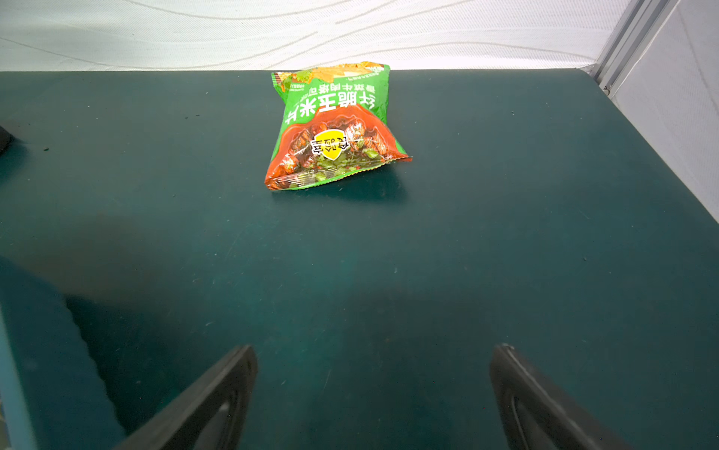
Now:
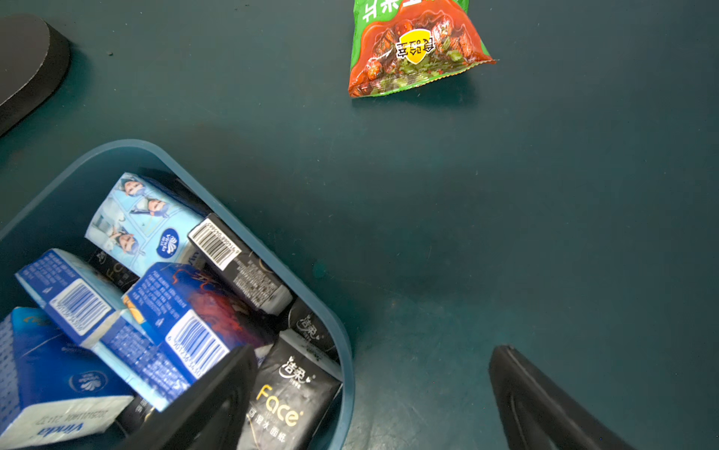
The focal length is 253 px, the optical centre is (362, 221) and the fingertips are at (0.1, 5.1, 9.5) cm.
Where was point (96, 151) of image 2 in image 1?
out of view
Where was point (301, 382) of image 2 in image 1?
out of view
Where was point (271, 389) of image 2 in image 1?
out of view
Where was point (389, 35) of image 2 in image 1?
[305, 134]
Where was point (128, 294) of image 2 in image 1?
out of view
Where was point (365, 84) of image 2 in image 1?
[283, 178]
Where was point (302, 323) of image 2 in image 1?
out of view
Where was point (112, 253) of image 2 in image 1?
out of view
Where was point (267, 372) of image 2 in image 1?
out of view
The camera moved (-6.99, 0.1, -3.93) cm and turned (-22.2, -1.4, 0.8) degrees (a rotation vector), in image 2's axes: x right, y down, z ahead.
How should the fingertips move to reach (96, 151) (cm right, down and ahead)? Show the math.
In image 1: out of view, so can't triangulate
Depth: about 18.6 cm
Right of the camera: about -19.7 cm
Down from the camera: about -4.8 cm
Offset = (right, down, depth) - fingertips = (-19.7, -4.8, 18.6) - (0.1, 5.1, 9.5) = (-19.8, -9.9, 9.1) cm
Between the fingers? no
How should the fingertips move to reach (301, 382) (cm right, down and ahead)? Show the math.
In image 1: out of view, so can't triangulate
Depth: about 14.4 cm
Right of the camera: about -3.5 cm
Down from the camera: about 8.6 cm
Offset = (right, down, depth) - fingertips = (-3.5, 8.6, 14.4) - (0.1, 5.1, 9.5) = (-3.6, 3.5, 4.9) cm
Between the fingers? no
